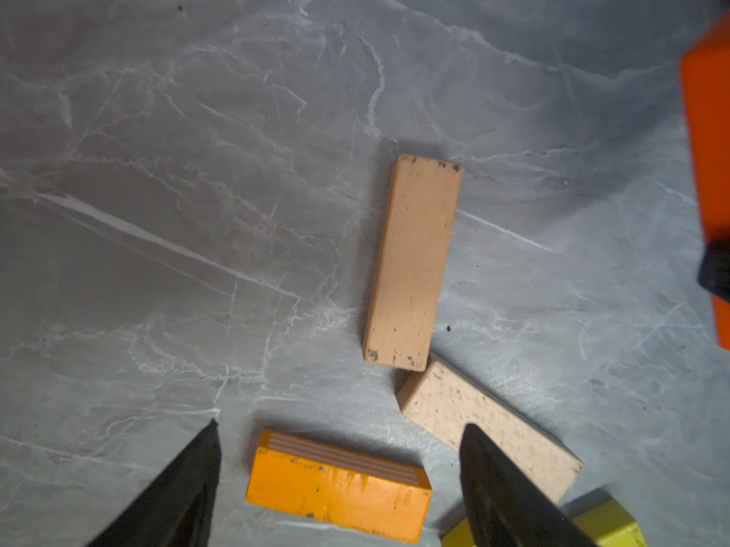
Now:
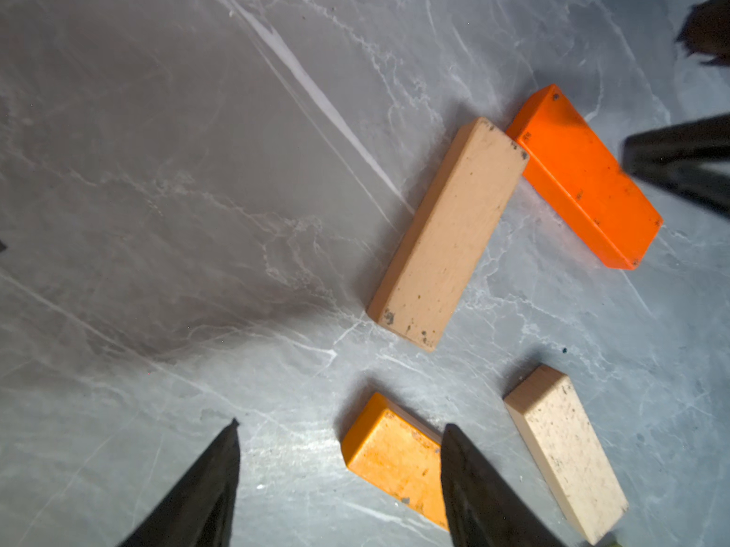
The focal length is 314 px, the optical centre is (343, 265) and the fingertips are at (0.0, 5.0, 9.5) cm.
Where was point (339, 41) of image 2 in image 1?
[115, 172]
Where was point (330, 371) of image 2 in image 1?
[220, 424]
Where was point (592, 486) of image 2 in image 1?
[519, 456]
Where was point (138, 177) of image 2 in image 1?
[30, 341]
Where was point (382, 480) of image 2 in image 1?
[281, 504]
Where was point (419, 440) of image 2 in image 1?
[300, 464]
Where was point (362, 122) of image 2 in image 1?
[160, 223]
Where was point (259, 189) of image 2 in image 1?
[109, 312]
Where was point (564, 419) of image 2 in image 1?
[450, 403]
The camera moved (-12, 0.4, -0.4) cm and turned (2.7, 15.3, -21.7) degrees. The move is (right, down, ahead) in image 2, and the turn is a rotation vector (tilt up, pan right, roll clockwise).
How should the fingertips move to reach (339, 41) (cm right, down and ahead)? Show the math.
In image 1: (115, 172)
Lens distortion: small
With the camera's turn undone = (115, 172) rotated by (-2.7, -15.3, 21.7) degrees = (30, 53)
Shift in x = 30 − 339 = -309 px
Pixels from centre = 30 − 343 = -313 px
Depth = (focal length × move right − pixels from centre × move ahead) ÷ shift = (314 × (-12) − (-313) × (-0.4)) ÷ (-309) = (-3768 − 125.2) ÷ (-309) = -3893.2 ÷ (-309) = 12.6 cm
Right of the camera ≈ -0.1 cm
Down from the camera ≈ -8.4 cm
Offset = (right, down, depth) − fingertips = (-0.1, -8.4, 12.6) − (0.0, 5.0, 9.5) = (-0.1, -13.4, 3.1) cm
Between the fingers? no
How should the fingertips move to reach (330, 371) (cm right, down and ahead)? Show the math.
In image 1: (220, 424)
Lens distortion: small
With the camera's turn undone = (220, 424) rotated by (-2.7, -15.3, 21.7) degrees = (37, 388)
Shift in x = 37 − 330 = -293 px
Pixels from centre = 37 − 343 = -306 px
Depth = (focal length × move right − pixels from centre × move ahead) ÷ shift = (314 × (-12) − (-306) × (-0.4)) ÷ (-293) = (-3768 − 122.4) ÷ (-293) = -3890.4 ÷ (-293) = 13.3 cm
Right of the camera ≈ -0.5 cm
Down from the camera ≈ 4.2 cm
Offset = (right, down, depth) − fingertips = (-0.5, 4.2, 13.3) − (0.0, 5.0, 9.5) = (-0.5, -0.8, 3.8) cm
Between the fingers? no
